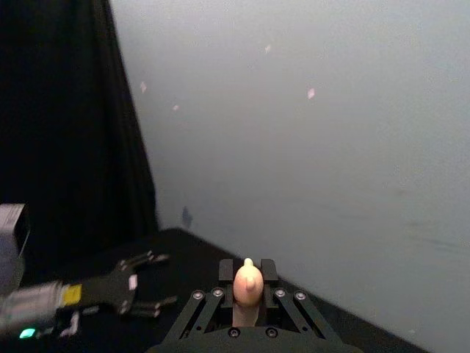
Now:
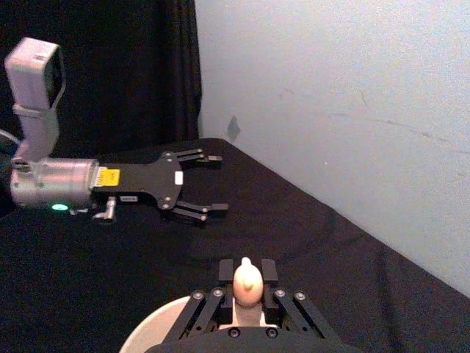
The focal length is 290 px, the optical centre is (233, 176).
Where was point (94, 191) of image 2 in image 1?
[58, 311]
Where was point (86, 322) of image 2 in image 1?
out of view
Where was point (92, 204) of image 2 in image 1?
[57, 323]
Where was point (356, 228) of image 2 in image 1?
[299, 290]
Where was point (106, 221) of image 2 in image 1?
[71, 336]
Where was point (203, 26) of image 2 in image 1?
[147, 135]
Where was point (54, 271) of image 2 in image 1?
out of view
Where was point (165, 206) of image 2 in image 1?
[123, 310]
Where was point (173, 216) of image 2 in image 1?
[130, 317]
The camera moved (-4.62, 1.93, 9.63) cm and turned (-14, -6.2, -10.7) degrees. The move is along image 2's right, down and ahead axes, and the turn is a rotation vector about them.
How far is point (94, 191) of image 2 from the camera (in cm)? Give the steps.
Same point in image 1: (58, 311)
Lens distortion: small
Without the rotation = (58, 311) rotated by (14, 6.2, 10.7) degrees = (95, 200)
Disparity in y = 200 − 191 = 9 px, too small to triangulate
Depth ≈ 30.7 cm
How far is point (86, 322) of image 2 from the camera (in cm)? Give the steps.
Same point in image 1: out of view, so can't triangulate
Depth ≈ 30.7 cm
